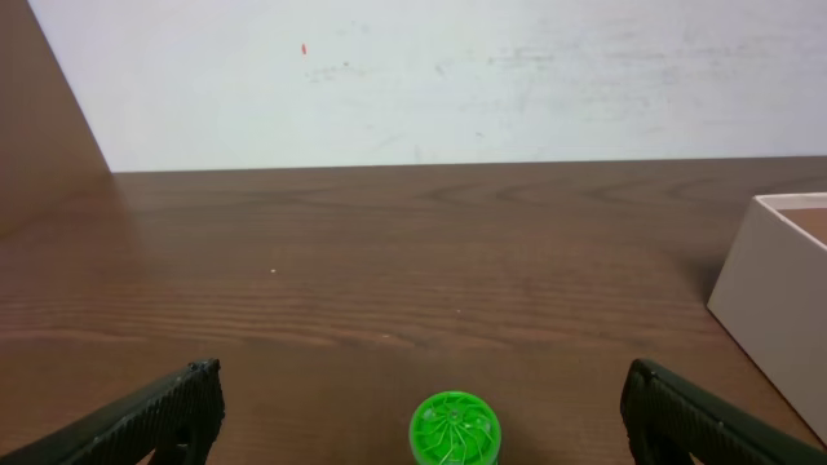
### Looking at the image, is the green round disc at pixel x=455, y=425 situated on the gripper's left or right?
Right

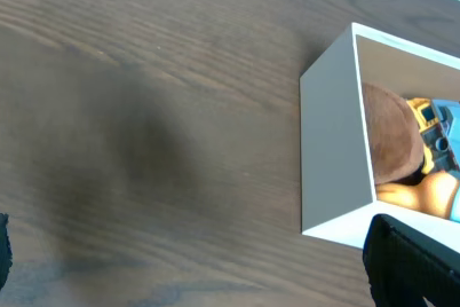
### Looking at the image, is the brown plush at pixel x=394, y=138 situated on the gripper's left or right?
Right

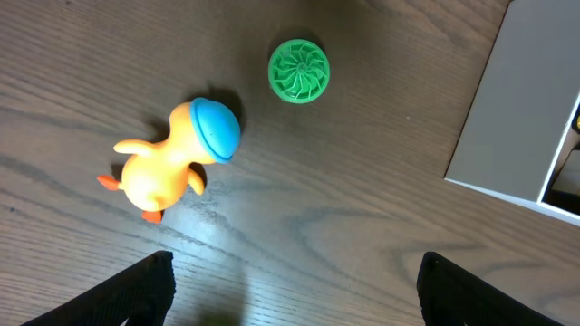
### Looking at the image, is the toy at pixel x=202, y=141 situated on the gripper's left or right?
Left

